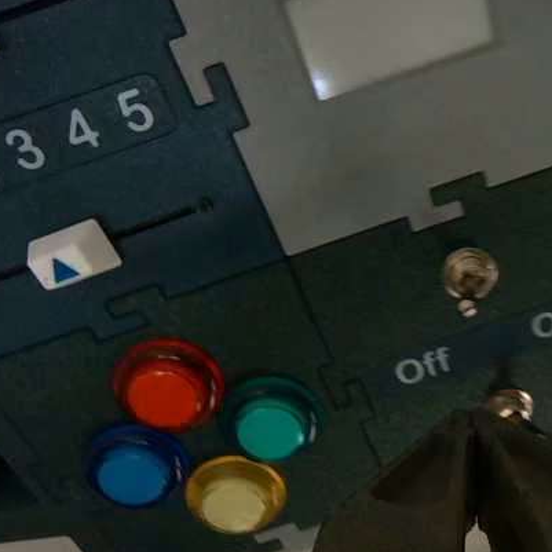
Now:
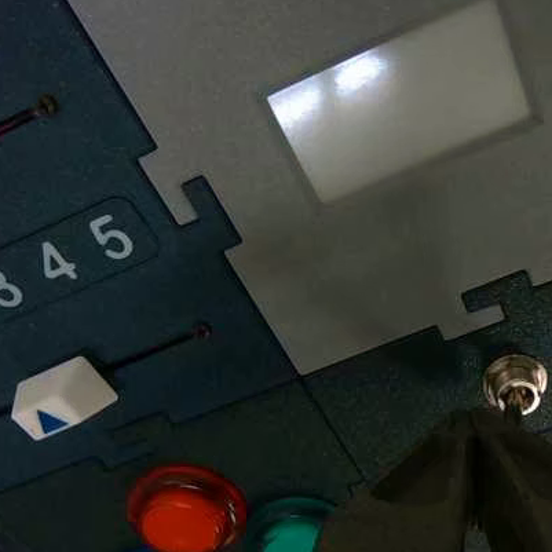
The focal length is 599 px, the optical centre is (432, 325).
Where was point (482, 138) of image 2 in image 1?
[454, 53]
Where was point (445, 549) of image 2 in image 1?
on the gripper
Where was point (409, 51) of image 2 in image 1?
out of view
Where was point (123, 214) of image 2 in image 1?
[148, 90]
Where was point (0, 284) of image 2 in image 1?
[26, 146]
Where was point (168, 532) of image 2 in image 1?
[151, 399]
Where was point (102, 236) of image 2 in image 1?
[127, 108]
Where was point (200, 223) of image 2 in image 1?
[215, 106]
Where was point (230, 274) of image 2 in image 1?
[236, 155]
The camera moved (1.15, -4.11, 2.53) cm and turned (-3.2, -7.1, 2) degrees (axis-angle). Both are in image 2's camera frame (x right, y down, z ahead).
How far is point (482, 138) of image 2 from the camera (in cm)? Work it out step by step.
In image 1: (454, 53)
Lens distortion: small
Corrected for the turn = (454, 53) rotated by (3.2, 7.1, -2) degrees = (520, 6)
Shift in y = 6 - 138 = -132 px
Pixels from centre = 6 - 325 = -319 px
Depth = (focal length * move down - pixels from centre * move ahead) / shift = (599 * (-4.11) - (-319) * 2.53) / (-132) = (-2461.89 - (-807.07)) / (-132) = -1654.82 / (-132) = 12.5 cm
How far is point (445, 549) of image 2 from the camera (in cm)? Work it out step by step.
In image 1: it moves with the camera, so can't triangulate
Estimated depth ≈ 7.5 cm
